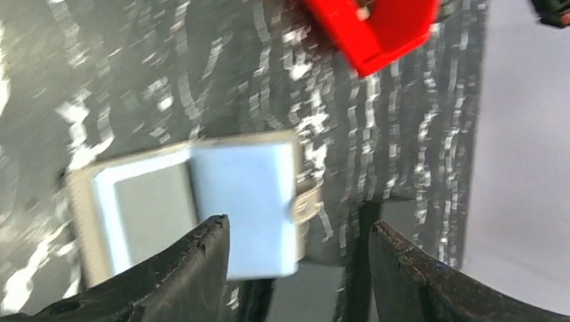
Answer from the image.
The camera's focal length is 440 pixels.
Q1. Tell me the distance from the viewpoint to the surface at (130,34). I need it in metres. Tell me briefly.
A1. 0.255 metres or so.

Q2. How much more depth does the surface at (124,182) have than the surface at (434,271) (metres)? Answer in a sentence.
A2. The surface at (124,182) sits 0.157 metres further back.

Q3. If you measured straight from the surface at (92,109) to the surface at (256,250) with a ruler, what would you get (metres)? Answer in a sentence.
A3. It comes to 0.136 metres.

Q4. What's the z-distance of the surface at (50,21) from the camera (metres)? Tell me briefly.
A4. Looks like 0.223 metres.

